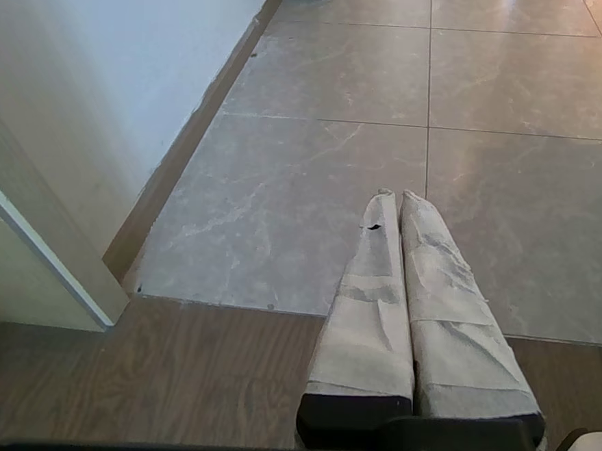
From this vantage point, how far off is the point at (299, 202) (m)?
1.06 m

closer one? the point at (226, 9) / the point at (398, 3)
the point at (226, 9)

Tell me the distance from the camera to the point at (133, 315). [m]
0.89 m

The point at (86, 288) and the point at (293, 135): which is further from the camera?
the point at (293, 135)

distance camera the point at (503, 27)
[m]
1.59 m

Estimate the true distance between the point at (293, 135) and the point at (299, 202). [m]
0.26 m

